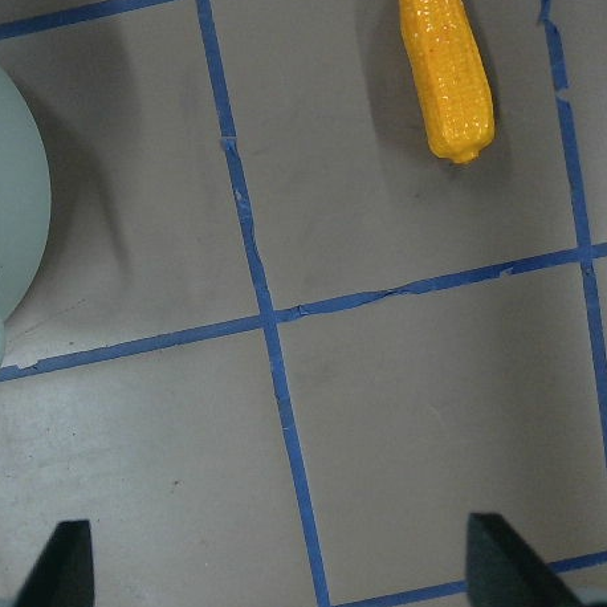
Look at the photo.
### If this photo were rotated 360 degrees, which side would the corn be on, right or left?
(A) left (B) right
B

### To move the corn toward the frame edge it is already nearest, should the wrist yaw left or right?
(A) left (B) right
A

### A person stands in front of the camera, facing it. Which of their hands, left or right, is nearer to the pot located at (21, 188)?
(A) right (B) left
A

